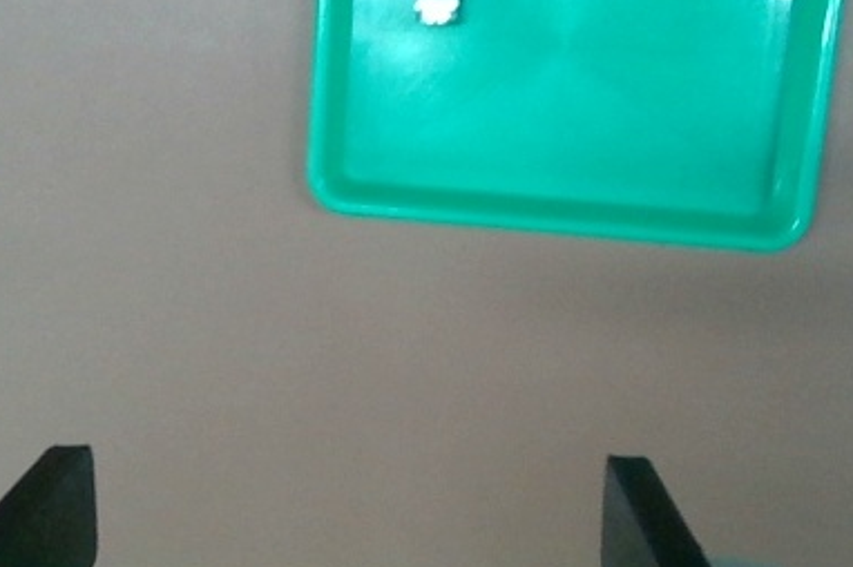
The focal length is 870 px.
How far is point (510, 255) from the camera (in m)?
0.614
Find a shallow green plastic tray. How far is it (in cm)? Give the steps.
Position in the image: (592, 103)
Edge pixels: (317, 23), (834, 55)
Apparent span = √((834 - 317)² + (55 - 23)²) = 518 px
Real span ≈ 33.6 cm
Distance from the camera = focal length × real span / apparent span = 870 × 33.6 / 518 = 56.4 cm
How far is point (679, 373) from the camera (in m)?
0.613
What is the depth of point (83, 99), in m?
0.628
